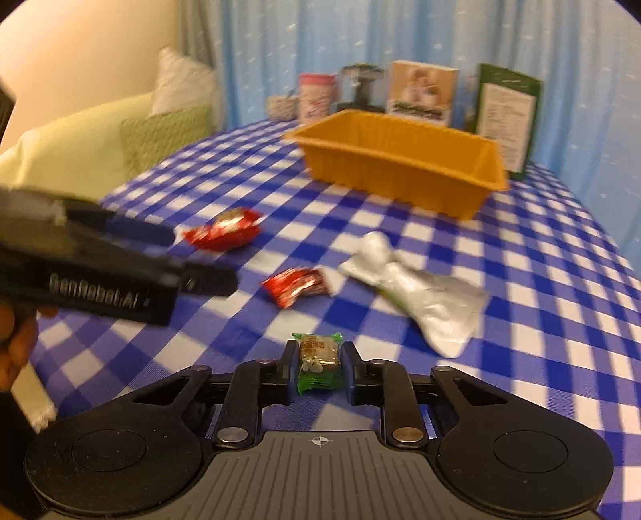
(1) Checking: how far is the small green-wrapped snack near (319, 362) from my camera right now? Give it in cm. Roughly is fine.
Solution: 13
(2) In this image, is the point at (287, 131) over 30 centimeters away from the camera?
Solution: Yep
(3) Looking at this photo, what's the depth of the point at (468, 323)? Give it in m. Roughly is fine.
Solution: 0.19
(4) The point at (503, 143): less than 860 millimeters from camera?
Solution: Yep
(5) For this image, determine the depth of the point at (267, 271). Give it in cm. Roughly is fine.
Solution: 24
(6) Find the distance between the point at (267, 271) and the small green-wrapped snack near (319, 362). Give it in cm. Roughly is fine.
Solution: 13
